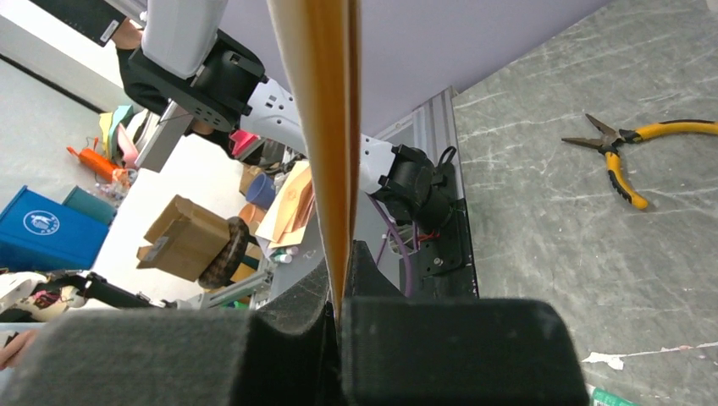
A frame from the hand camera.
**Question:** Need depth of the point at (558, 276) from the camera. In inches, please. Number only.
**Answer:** 16.6

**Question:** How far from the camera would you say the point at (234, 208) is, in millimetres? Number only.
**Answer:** 2892

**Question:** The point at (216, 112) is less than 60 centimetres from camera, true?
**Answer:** Yes

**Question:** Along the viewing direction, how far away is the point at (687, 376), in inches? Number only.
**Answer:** 12.2

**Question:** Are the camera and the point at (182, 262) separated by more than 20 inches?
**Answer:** Yes

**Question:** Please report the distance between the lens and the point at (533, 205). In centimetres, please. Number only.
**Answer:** 48.9

